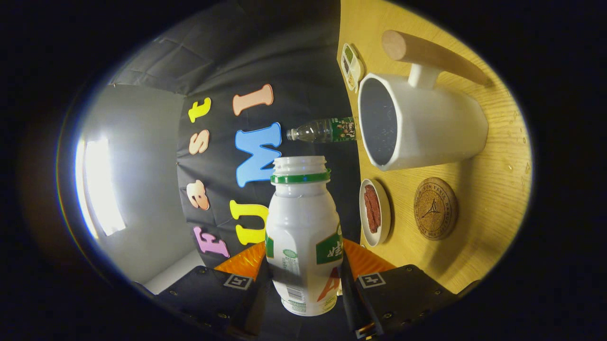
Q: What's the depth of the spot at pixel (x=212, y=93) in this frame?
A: 766 millimeters
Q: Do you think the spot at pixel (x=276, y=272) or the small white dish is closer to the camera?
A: the spot at pixel (x=276, y=272)
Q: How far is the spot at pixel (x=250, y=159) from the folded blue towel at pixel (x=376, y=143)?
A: no folded blue towel visible
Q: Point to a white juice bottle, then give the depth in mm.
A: (x=303, y=231), 86 millimeters
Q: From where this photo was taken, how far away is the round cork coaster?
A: 116 millimeters
